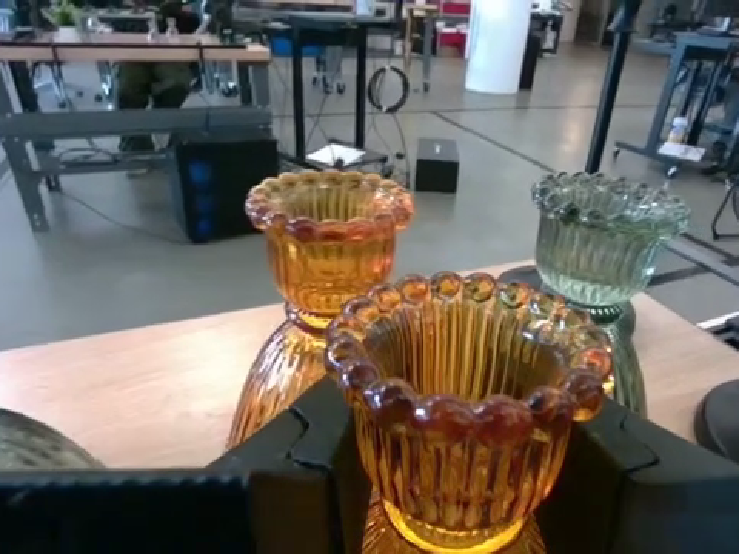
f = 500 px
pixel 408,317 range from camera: 4in
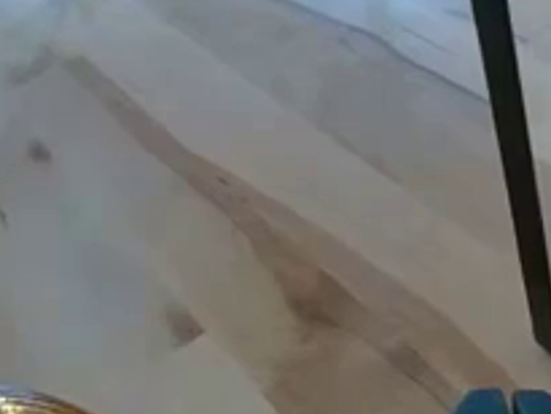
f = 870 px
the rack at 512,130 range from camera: 8in
